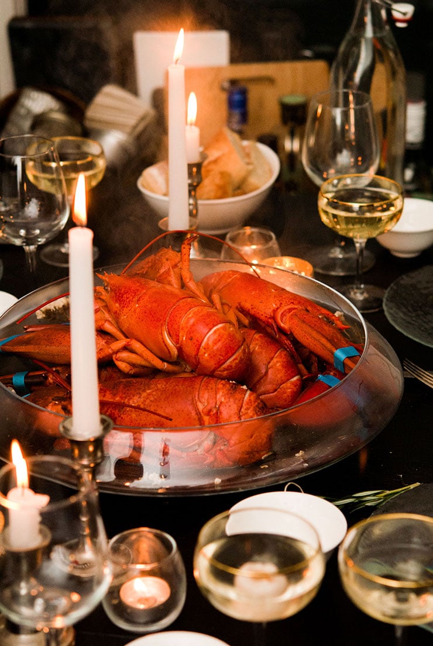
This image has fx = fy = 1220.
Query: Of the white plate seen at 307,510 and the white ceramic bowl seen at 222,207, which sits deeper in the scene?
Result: It would be the white ceramic bowl.
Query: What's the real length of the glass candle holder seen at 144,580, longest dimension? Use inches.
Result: 3.2 inches, roughly.
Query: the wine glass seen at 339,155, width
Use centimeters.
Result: 9.6 centimeters wide.
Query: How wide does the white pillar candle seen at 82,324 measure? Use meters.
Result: Maybe 0.018 meters.
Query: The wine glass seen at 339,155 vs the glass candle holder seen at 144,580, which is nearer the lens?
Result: The glass candle holder, I think.
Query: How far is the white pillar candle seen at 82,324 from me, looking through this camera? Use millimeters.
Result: That's 918 millimeters.
